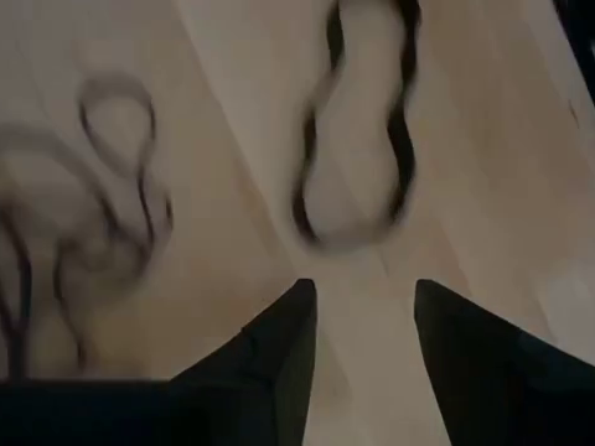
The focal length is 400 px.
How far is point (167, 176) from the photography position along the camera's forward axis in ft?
0.58

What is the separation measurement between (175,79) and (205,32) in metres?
0.03

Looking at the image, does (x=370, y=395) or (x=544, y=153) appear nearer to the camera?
(x=370, y=395)

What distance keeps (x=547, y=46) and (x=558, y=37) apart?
0.01m

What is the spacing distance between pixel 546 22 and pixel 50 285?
325mm

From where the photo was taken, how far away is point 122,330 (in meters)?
0.17

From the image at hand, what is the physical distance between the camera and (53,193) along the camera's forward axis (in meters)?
0.17

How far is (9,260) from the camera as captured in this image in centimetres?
15.8

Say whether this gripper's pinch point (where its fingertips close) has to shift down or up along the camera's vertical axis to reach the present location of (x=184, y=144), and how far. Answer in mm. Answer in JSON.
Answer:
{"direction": "up", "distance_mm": 55}

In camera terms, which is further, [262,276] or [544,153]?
[544,153]

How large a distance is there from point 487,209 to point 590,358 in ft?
0.39

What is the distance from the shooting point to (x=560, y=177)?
0.25m

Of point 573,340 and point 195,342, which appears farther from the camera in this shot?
point 573,340

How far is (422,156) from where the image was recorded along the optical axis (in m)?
0.22

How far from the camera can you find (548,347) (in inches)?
2.56

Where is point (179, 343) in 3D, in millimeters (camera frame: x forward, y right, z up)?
(171, -49, -50)

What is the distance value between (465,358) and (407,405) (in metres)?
0.14

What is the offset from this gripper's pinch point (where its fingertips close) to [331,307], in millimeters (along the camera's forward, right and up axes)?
(83, -3, -21)

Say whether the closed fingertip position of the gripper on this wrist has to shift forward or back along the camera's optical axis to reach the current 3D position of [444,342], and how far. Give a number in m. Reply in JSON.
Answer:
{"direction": "back", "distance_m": 0.025}

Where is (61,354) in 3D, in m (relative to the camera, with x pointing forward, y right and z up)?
(0.159, -0.089, -0.050)

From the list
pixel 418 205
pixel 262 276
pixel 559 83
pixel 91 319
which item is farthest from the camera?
pixel 559 83

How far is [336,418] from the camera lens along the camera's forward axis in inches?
7.27

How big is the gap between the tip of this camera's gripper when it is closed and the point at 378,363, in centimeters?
10.1

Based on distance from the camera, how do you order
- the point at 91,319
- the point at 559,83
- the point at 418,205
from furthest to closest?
the point at 559,83 > the point at 418,205 > the point at 91,319

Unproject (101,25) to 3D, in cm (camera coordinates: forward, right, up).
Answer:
(17.9, -8.4, 8.5)

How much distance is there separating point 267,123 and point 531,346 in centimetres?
15.6

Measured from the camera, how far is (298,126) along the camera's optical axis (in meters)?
0.20
